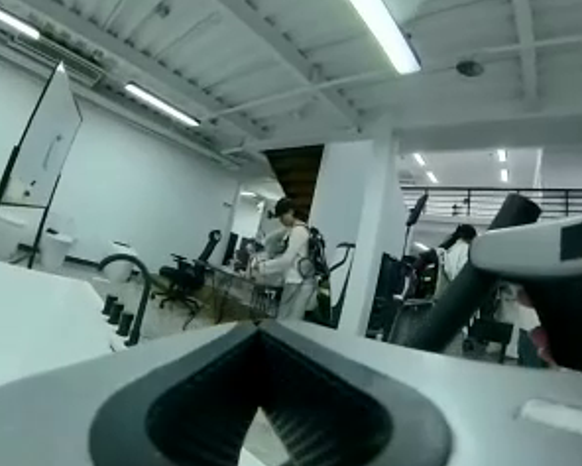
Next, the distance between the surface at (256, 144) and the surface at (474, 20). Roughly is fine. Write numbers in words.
Three hundred forty-four centimetres

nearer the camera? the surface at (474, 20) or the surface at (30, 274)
The surface at (30, 274)

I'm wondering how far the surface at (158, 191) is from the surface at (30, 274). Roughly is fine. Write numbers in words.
Three hundred ninety-two centimetres

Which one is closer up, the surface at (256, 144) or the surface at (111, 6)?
The surface at (111, 6)

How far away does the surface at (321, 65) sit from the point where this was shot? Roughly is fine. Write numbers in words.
Two hundred sixty-nine centimetres

